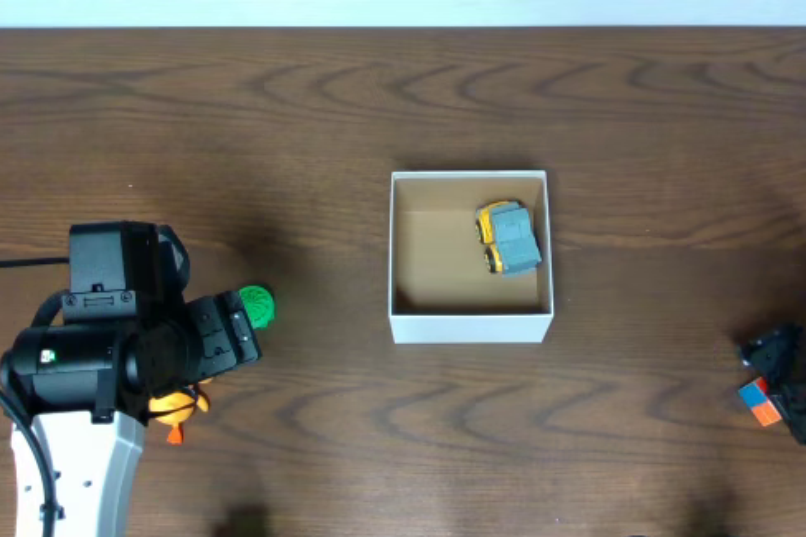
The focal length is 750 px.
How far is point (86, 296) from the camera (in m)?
0.511
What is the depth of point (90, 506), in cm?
42.3
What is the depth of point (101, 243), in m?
0.511
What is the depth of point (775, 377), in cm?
79.1
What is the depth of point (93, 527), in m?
0.421
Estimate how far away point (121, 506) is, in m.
0.456
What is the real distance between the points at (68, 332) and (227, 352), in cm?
17.8
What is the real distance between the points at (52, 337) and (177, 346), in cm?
12.3
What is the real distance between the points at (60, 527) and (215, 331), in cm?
24.0
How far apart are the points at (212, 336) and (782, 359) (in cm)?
58.1
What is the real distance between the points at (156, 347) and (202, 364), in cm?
13.5
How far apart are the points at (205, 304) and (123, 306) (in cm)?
12.3
